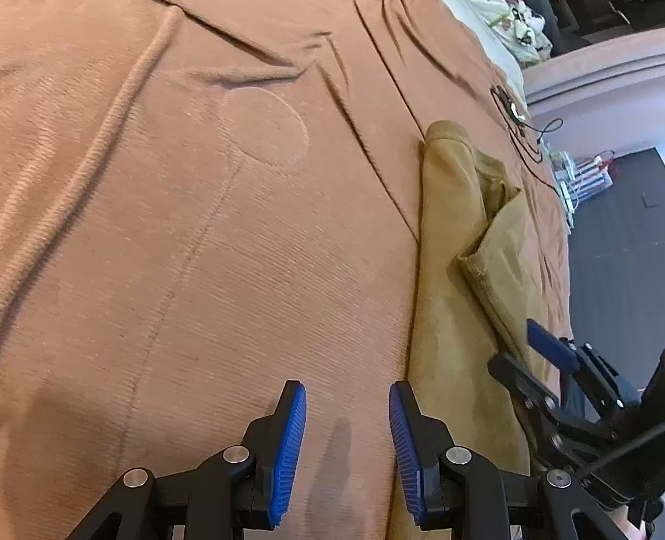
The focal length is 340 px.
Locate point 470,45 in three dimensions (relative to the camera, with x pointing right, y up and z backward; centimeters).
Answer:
(27.8, 47.7, -54.6)

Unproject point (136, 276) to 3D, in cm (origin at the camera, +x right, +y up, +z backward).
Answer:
(-6.7, -0.1, -10.1)

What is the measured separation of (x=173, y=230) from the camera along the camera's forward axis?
11.6 cm

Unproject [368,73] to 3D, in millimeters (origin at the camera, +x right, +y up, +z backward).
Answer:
(30, 172, -257)

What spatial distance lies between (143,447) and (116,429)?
11 millimetres

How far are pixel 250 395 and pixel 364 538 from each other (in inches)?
4.20

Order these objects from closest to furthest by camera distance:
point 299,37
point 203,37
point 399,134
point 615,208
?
point 203,37 → point 299,37 → point 399,134 → point 615,208

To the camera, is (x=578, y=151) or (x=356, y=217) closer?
(x=356, y=217)

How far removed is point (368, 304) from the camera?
185 millimetres

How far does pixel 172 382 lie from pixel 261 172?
101mm

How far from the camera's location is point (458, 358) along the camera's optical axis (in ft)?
0.65

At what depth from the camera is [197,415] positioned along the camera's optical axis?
10.5 cm

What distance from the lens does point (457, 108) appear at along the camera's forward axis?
0.41 meters

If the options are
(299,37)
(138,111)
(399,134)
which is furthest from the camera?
(399,134)

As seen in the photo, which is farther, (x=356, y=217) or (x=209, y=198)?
(x=356, y=217)

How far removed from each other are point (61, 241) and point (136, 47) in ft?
0.30

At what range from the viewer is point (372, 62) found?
10.65 inches

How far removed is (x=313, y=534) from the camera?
0.12 metres

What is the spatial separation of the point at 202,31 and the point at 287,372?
0.18 m

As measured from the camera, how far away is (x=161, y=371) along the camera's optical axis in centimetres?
10.0

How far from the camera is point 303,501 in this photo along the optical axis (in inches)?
4.84

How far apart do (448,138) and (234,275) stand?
0.22 metres
